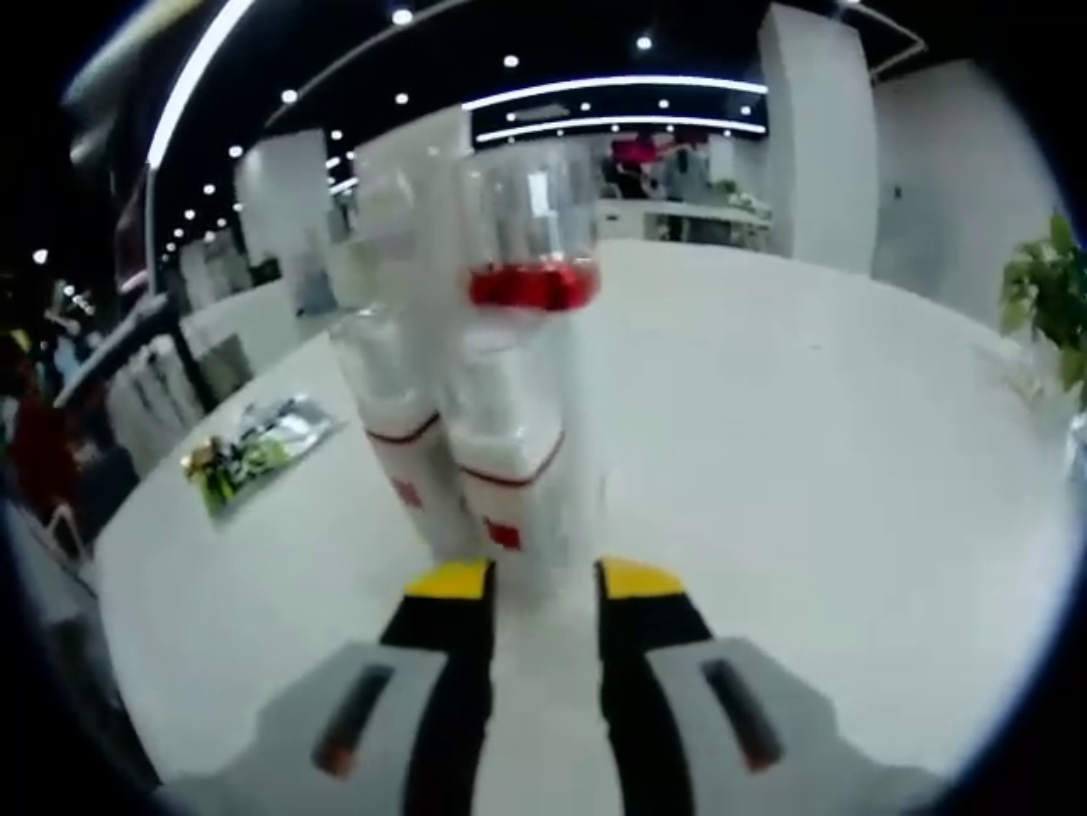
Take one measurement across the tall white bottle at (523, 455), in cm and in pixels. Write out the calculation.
Physical span ≈ 3.2 cm
Edges: (458, 463), (566, 450)
Span in pixels = √((566 - 458)² + (463 - 450)²) = 109 px
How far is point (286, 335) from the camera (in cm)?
157.5
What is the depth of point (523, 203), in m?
0.093
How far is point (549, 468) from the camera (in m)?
0.103
